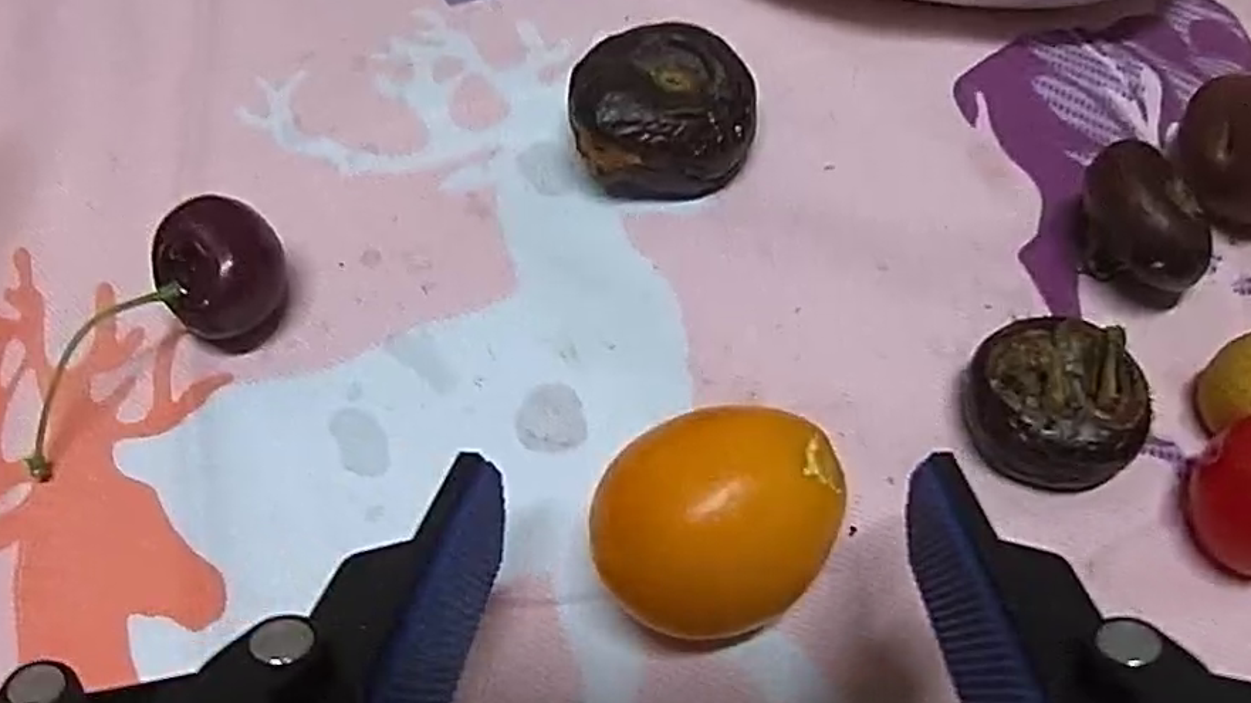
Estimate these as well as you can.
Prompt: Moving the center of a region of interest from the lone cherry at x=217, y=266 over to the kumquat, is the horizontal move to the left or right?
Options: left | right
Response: right

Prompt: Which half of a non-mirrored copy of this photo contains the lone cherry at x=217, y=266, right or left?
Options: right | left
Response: left

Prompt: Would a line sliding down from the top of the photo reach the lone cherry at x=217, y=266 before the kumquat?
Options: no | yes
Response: yes

